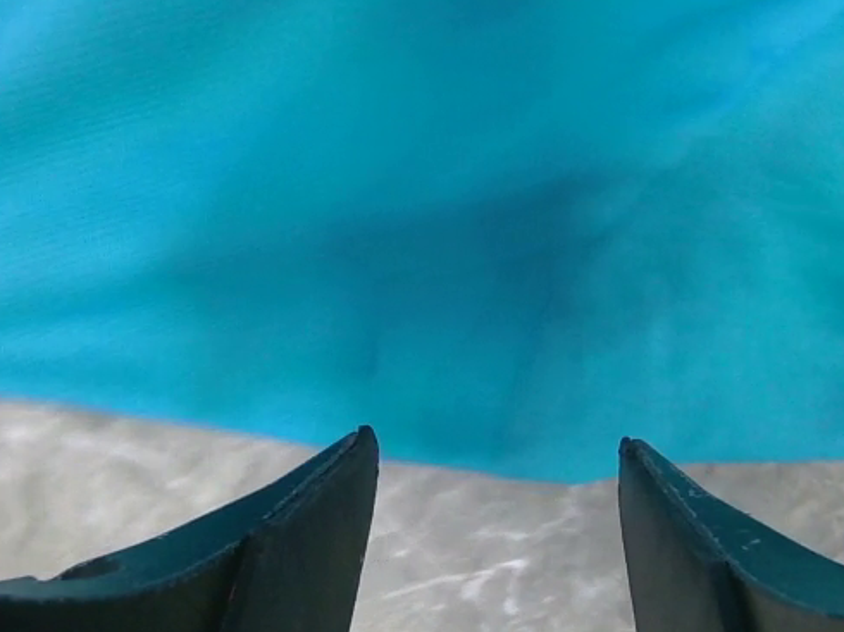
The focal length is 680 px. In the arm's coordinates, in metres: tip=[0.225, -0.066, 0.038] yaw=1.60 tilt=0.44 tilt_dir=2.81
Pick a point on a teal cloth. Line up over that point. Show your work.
Teal cloth: pixel (508, 210)
Going straight down, the gripper lands at: (481, 382)
Error right in the image ≈ 0.007 m
Error up in the image ≈ 0.046 m
Image right, in the arm's axes = (cos(yaw), sin(yaw)) = (cos(1.60), sin(1.60)) = (-0.029, 1.000)
Image up, in the arm's axes = (-sin(yaw), cos(yaw)) = (-1.000, -0.029)
Move = error right * image right + error up * image up = 0.007 * (-0.029, 1.000) + 0.046 * (-1.000, -0.029) = (-0.046, 0.006) m
Target = tip + move = (0.225, -0.066) + (-0.046, 0.006) = (0.179, -0.060) m
Length of the move = sqrt((-0.046)^2 + 0.006^2) = 0.046 m
Already lined up (within 0.02 m)? 0.046 >= 0.02, so no
